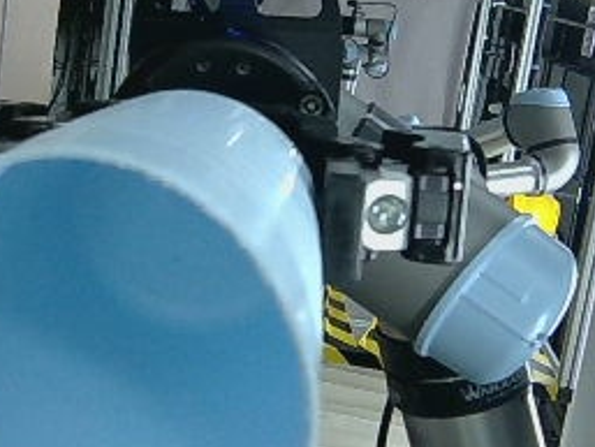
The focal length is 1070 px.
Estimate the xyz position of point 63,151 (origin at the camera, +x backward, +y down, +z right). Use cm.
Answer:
(-15.1, -1.0, -3.3)

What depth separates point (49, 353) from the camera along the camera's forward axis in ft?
0.667

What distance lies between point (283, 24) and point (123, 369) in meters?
0.152

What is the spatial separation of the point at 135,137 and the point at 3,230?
0.041 meters

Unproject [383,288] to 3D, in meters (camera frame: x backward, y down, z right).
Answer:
(-0.452, 0.027, 0.035)

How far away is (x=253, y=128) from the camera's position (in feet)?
0.701

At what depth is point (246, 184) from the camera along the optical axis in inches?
6.83

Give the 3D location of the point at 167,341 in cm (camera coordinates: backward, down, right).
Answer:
(-21.6, 2.4, -2.6)

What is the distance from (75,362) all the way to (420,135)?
0.393 feet

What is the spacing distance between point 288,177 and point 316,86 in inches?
4.65

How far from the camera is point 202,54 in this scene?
0.309m

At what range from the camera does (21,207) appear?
0.631ft

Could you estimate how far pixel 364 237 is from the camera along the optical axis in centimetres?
24.0

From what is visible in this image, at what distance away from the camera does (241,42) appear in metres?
0.311

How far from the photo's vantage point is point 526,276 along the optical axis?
452 millimetres

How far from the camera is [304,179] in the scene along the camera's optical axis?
0.731ft
